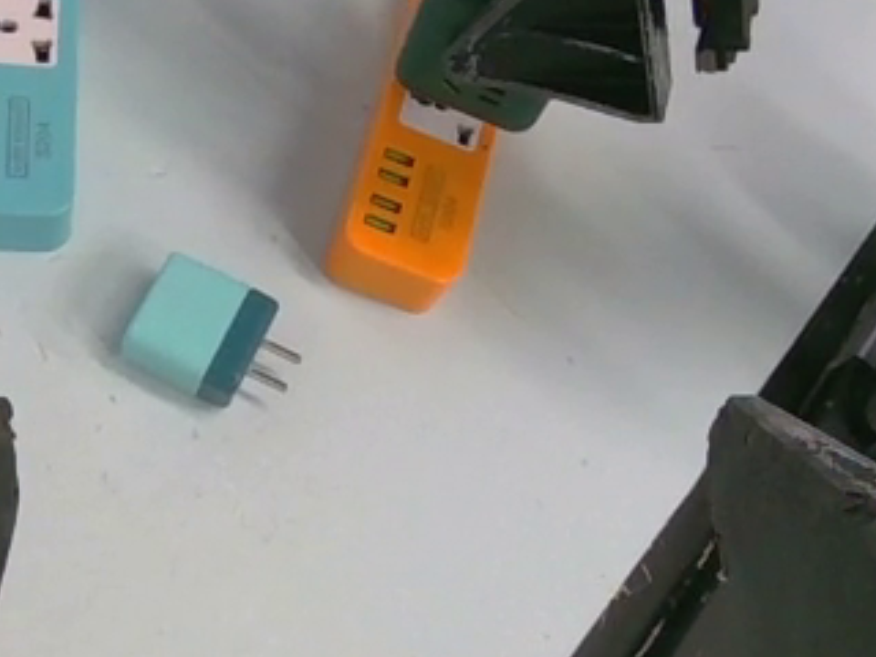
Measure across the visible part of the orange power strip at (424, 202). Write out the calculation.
True size ~ 5.1 cm
Edge pixels: (353, 178), (475, 220)
Size in the image = sqrt((475 - 353)**2 + (220 - 178)**2) = 129 px
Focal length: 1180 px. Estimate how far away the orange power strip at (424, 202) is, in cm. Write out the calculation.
Distance = focal length * true size / size in the image = 1180 * 5.1 / 129 = 46.7 cm
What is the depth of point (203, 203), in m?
0.471
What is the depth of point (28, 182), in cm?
41.9
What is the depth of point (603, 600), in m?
0.455
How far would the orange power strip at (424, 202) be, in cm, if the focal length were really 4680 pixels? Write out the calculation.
Distance = focal length * true size / size in the image = 4680 * 5.1 / 129 = 185.0 cm
